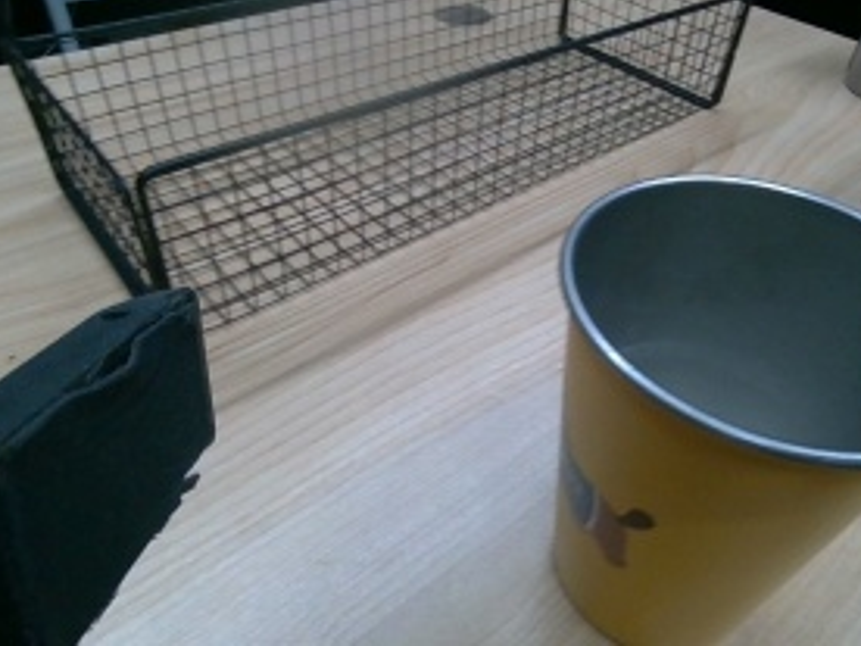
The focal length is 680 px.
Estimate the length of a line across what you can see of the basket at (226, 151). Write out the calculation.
Actual size ~ 43.2 cm
Edges: (63, 189), (724, 75)
Size in pixels = sqrt((724 - 63)**2 + (189 - 75)**2) = 671 px
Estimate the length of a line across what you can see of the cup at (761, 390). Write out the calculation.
Actual size ~ 10.1 cm
Edges: (755, 604), (768, 186)
Size in pixels = sqrt((768 - 755)**2 + (604 - 186)**2) = 418 px
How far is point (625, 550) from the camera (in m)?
0.155
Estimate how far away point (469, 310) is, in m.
0.294
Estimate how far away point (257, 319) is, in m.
0.282
